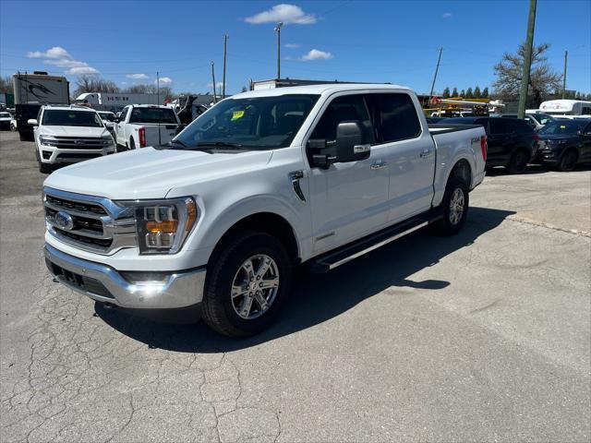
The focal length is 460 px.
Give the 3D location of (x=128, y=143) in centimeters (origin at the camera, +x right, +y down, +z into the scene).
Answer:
(-503, -235, 1391)

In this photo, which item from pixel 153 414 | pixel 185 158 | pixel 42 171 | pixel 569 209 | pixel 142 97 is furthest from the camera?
pixel 142 97

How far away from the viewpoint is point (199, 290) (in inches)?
129

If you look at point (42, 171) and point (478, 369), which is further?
point (42, 171)

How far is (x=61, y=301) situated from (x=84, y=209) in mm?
1582

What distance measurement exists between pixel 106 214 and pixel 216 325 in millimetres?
1141

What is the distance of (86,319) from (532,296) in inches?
168

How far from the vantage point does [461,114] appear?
28.5 metres

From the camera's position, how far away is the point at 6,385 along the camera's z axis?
314cm

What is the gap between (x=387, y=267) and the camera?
17.8 ft

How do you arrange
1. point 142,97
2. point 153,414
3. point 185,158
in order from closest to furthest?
point 153,414
point 185,158
point 142,97

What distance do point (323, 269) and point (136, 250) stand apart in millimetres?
1622

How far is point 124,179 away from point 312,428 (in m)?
2.09

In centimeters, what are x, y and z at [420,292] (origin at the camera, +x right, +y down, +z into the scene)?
(127, 72, 469)

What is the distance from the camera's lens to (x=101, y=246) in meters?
3.32

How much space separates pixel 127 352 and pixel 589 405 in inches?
128

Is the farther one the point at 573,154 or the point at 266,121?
the point at 573,154

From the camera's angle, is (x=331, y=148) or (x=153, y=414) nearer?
(x=153, y=414)

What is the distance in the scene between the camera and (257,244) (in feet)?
11.8

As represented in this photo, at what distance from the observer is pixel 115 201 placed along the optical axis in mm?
3152

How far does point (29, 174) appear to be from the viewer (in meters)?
12.9

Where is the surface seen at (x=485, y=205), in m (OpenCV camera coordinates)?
(3.67, -0.31, 8.91)

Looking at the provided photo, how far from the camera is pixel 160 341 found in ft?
12.3
